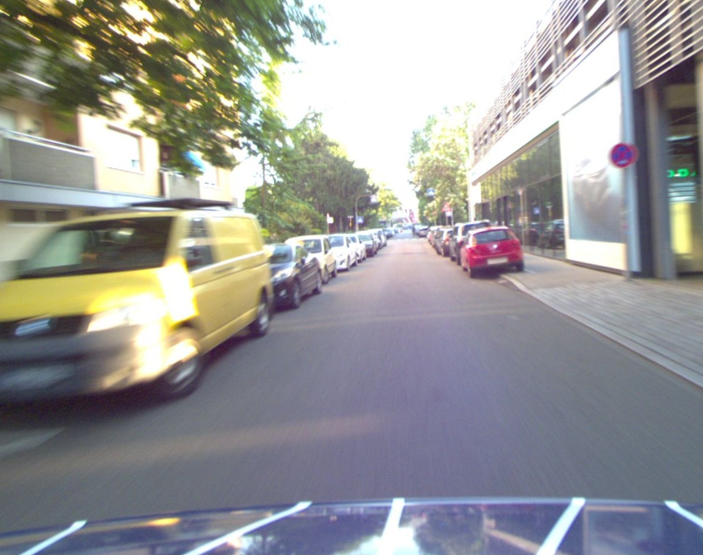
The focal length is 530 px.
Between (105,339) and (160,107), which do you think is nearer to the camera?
(105,339)

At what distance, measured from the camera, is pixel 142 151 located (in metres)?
20.1

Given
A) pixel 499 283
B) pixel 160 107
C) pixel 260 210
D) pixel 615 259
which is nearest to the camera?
pixel 160 107

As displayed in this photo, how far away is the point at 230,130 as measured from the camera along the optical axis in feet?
41.0

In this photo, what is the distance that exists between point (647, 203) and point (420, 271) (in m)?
9.19

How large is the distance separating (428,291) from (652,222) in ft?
18.3

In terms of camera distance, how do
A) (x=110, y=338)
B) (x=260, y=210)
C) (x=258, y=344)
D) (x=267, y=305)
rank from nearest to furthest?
(x=110, y=338) → (x=258, y=344) → (x=267, y=305) → (x=260, y=210)

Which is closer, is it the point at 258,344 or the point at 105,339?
the point at 105,339

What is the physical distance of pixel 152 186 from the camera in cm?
2073

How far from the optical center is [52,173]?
14571 mm

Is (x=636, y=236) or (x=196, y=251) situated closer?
(x=196, y=251)

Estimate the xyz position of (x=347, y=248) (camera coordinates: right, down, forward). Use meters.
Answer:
(-0.07, -1.23, 21.40)

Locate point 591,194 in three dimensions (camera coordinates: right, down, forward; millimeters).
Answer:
(6637, -2283, 13922)

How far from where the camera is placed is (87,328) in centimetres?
476

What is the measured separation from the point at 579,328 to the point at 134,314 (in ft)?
20.4

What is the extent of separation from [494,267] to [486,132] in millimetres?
24779

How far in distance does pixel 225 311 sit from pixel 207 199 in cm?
2057

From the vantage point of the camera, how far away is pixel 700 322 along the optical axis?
753cm

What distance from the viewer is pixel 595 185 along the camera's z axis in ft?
45.1

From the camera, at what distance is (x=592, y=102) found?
43.9ft

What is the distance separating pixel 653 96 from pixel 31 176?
14972mm

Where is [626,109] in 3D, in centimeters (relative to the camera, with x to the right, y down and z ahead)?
(633, -385, 1138)

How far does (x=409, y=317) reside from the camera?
9.77 metres
